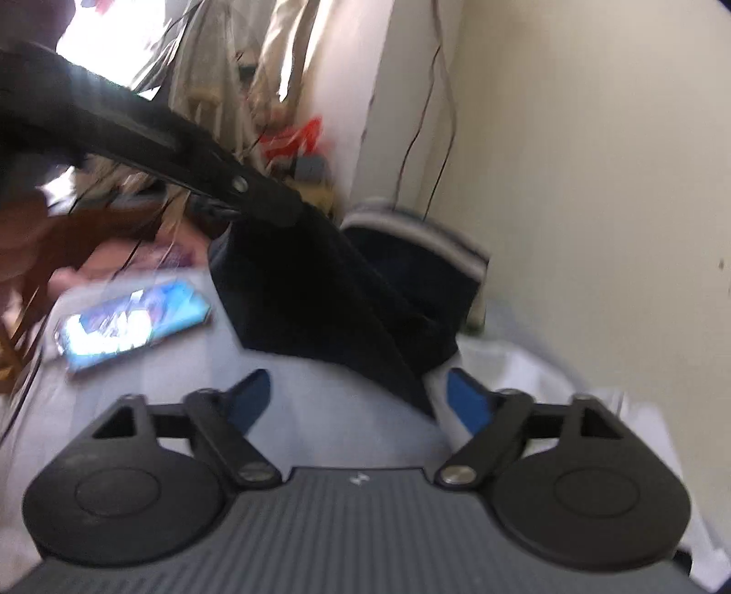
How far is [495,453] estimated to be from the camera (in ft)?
0.214

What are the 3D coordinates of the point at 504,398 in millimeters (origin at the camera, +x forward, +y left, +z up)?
(94, -40, -26)

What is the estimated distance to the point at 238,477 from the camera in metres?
0.056

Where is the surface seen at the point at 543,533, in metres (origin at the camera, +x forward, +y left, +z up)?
(0.040, -0.028, -0.035)

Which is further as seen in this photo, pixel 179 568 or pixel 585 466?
pixel 585 466

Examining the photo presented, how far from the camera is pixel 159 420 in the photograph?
0.077m

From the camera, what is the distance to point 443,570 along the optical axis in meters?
0.037

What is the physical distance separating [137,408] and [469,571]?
8.7 cm

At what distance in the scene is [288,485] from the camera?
5.5cm

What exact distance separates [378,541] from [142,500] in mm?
41

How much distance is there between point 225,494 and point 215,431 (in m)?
0.023

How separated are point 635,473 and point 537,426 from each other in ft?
0.118

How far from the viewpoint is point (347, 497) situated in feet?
0.172

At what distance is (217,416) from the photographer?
7.9 cm

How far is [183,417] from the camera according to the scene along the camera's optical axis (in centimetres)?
7.9

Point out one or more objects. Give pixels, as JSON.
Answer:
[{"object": "white garment", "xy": [525, 365]}, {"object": "dark garment", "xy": [329, 292]}, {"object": "lit phone", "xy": [133, 320]}, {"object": "pale sheet", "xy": [319, 425]}]
